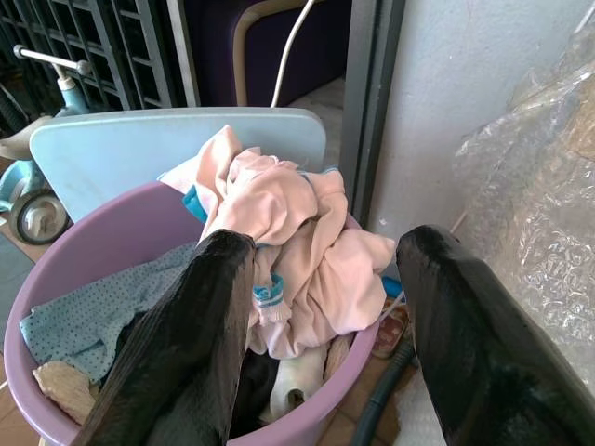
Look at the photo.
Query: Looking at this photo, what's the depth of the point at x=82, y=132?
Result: The camera depth at the point at x=82, y=132 is 45.4 cm.
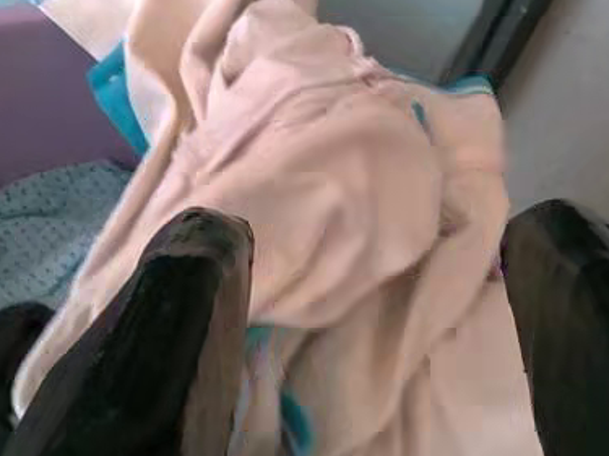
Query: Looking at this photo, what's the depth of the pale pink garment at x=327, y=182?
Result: The camera depth at the pale pink garment at x=327, y=182 is 18.5 cm.
